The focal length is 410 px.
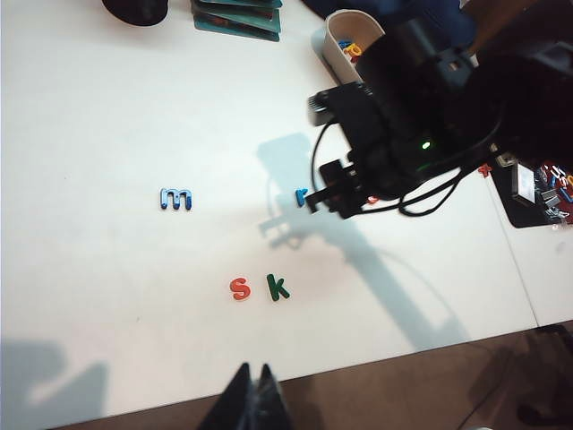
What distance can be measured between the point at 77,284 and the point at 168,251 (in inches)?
3.63

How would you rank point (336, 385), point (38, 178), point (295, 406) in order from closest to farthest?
point (38, 178)
point (295, 406)
point (336, 385)

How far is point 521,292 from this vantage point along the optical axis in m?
0.64

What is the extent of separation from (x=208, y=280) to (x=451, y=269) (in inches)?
14.18

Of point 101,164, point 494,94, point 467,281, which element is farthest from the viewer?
point 467,281

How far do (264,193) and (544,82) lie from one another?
34.7 cm

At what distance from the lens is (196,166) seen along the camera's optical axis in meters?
0.50

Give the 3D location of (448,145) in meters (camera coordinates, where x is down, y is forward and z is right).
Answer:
(-0.051, 0.296, 0.112)

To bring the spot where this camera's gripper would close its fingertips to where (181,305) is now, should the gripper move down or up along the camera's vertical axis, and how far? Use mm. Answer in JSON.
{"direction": "down", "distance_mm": 56}

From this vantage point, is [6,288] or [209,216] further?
[209,216]

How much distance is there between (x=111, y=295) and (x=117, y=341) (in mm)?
46

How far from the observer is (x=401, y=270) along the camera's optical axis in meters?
0.56

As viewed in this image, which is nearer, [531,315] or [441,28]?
[531,315]

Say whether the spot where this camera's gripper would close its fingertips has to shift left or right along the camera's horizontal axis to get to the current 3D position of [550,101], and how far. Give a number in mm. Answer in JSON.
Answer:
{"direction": "right", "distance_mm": 154}

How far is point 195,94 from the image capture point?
1.766 ft

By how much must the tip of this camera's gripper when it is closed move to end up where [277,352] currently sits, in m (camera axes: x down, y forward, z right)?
(0.113, 0.356, -0.009)

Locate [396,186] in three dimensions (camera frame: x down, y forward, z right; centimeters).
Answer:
(-2.6, 36.5, 9.2)

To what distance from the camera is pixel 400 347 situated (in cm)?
51.5

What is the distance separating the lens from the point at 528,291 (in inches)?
25.47

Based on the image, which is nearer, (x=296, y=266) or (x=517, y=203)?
(x=296, y=266)

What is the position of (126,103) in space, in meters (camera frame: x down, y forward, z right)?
(-0.136, 0.493, -0.202)

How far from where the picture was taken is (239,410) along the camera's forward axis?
0.08 meters

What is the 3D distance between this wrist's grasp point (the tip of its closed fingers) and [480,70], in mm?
241

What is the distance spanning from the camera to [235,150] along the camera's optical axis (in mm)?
530

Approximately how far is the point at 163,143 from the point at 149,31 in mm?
171

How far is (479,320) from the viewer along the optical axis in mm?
584

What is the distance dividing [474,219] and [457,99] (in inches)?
17.19
